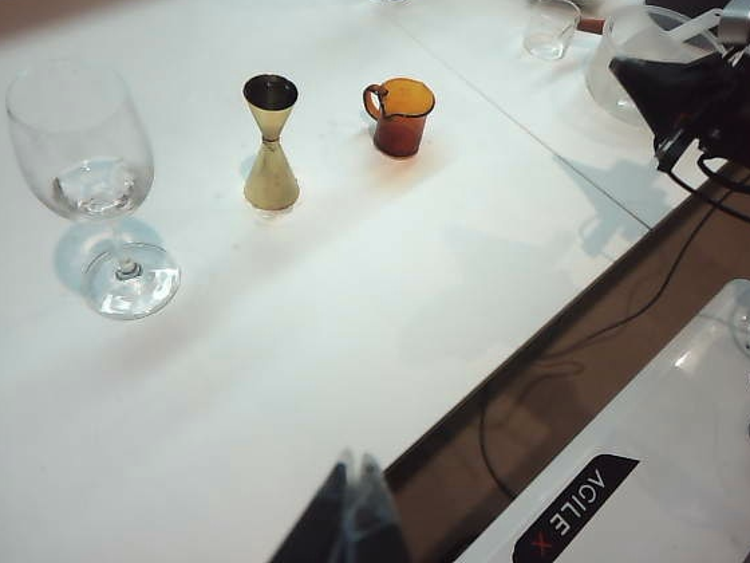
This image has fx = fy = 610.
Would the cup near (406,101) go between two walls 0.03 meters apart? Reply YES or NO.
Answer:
NO
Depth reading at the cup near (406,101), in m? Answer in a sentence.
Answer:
Judging by eye, the cup near (406,101) is 0.633 meters from the camera.
